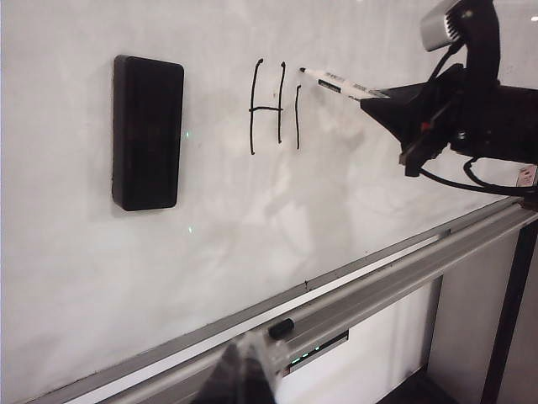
**Question:** Along the gripper's own up/down axis, how far is the black rectangular eraser seen at [148, 86] from the gripper's pointing line?
**Answer:** up 1.2 cm

**Question:** Along the approach direction, how far is the whiteboard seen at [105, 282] past the fingertips?
**Answer:** 21.2 cm

**Question:** In which direction and by how much should the end effector translate sideways to align with the black rectangular eraser seen at [148, 86]?
**Answer:** left 9.6 cm

**Question:** The black rectangular eraser seen at [148, 86] is how far from the camera?
**Answer:** 30.7 cm

